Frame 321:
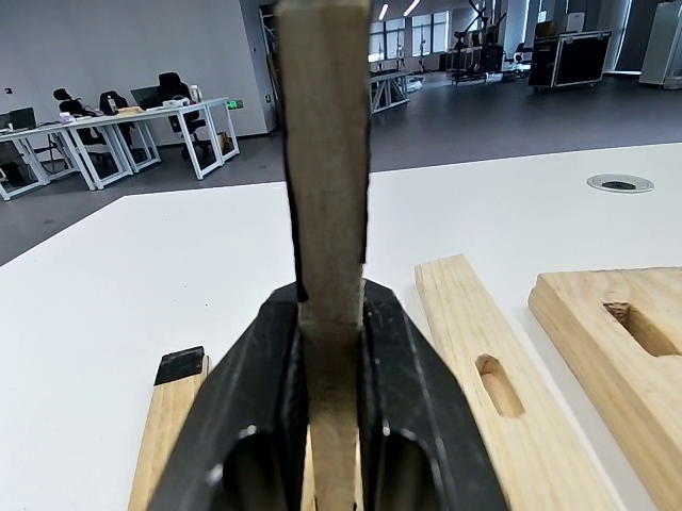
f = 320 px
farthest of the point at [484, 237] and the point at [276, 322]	the point at [484, 237]
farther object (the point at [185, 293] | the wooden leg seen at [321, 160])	the point at [185, 293]
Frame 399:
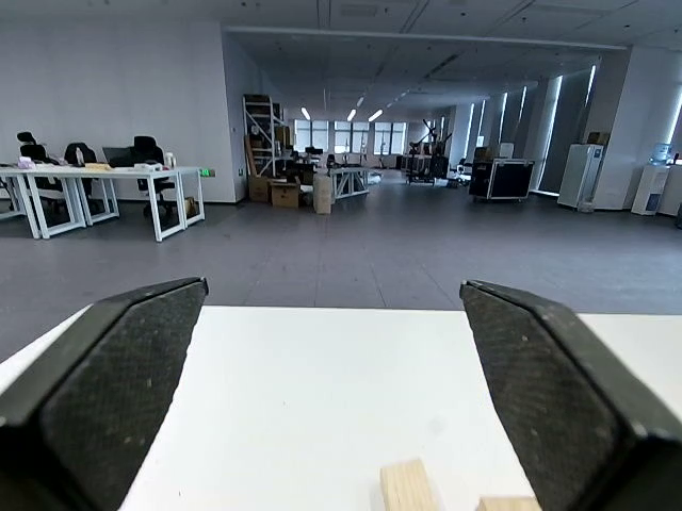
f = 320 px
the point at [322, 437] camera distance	31 cm
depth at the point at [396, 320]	51 cm
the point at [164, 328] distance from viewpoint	8 cm
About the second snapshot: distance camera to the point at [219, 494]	26 cm
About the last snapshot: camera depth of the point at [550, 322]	6 cm
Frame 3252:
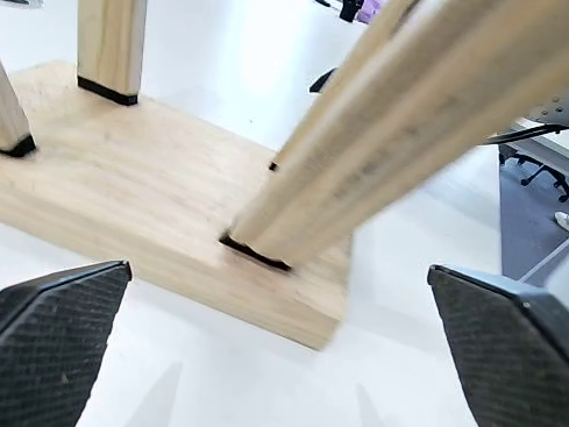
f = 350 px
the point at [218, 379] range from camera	14 cm
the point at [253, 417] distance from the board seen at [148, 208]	11 cm
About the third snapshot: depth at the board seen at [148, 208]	18 cm
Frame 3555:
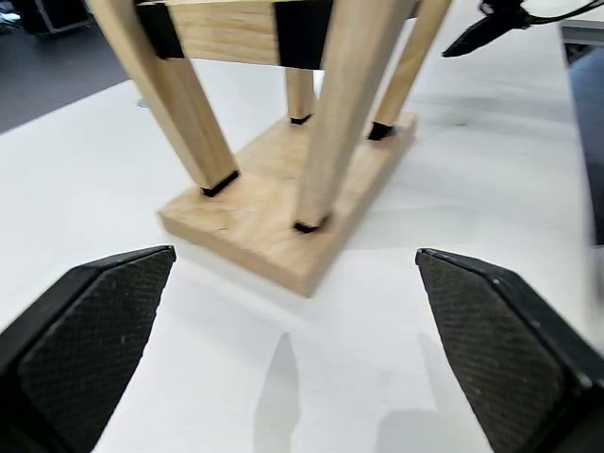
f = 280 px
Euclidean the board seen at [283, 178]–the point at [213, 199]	6 cm
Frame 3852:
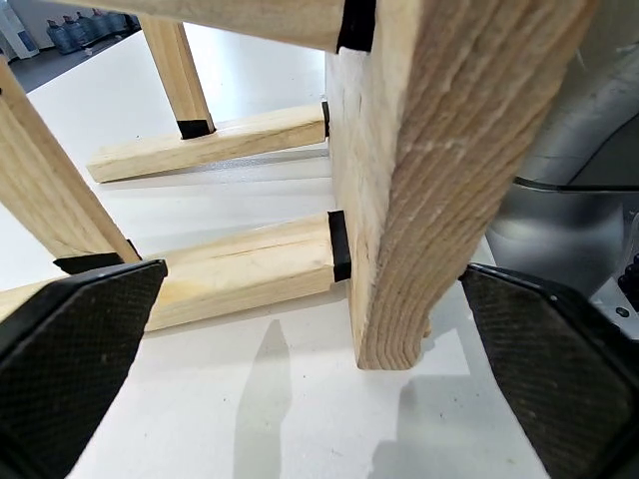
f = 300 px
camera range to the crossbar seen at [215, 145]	25 cm
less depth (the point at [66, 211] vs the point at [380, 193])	the point at [380, 193]
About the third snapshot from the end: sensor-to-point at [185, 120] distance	27 cm
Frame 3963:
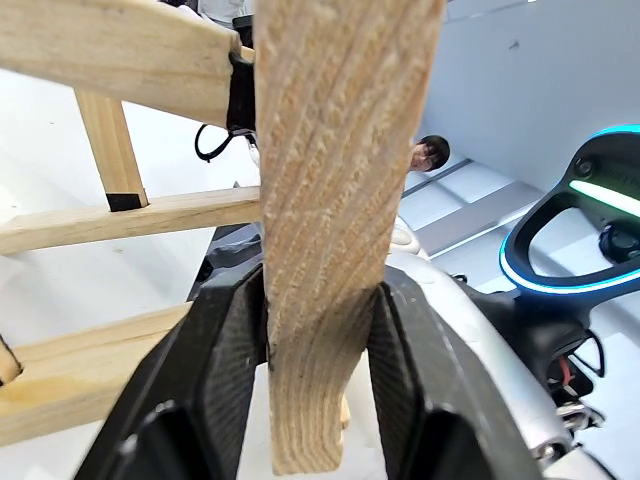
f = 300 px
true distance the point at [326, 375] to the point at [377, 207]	5 cm
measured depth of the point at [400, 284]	7 cm
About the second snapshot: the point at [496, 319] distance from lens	8 cm
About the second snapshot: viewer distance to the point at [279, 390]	37 cm
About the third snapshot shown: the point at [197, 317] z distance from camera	16 cm
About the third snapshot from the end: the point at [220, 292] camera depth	20 cm
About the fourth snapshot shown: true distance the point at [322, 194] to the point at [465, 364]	12 cm
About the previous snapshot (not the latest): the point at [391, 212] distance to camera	6 cm
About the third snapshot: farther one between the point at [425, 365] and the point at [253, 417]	the point at [425, 365]
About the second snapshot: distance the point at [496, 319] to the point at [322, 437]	28 cm
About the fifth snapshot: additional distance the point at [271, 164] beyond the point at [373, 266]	18 cm
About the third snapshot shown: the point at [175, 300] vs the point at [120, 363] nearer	the point at [120, 363]
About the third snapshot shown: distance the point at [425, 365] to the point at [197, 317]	13 cm
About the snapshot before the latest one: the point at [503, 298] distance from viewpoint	8 cm
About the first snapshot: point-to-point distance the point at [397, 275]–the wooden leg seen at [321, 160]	21 cm
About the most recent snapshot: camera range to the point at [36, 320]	24 cm
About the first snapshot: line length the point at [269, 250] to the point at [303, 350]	26 cm
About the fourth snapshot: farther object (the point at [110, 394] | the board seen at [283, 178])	the board seen at [283, 178]
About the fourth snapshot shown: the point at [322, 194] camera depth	17 cm
